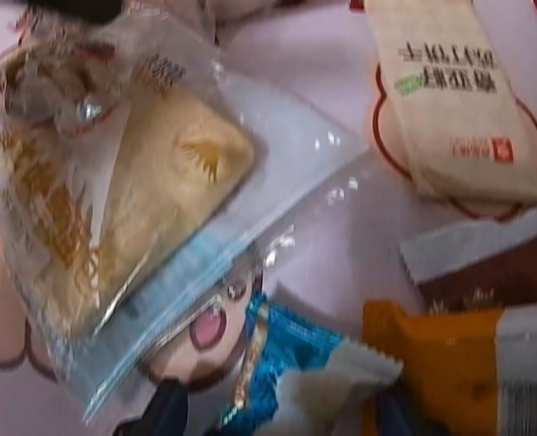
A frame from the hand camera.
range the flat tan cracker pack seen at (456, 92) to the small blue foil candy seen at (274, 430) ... 5.5 inches
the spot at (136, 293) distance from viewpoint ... 4.8 inches
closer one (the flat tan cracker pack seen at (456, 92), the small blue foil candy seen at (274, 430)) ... the small blue foil candy
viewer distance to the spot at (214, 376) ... 4.9 inches
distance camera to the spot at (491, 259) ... 4.5 inches
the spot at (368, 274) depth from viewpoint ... 5.1 inches
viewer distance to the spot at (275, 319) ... 4.4 inches
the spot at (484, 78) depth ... 5.3 inches
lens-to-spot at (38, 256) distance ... 4.7 inches
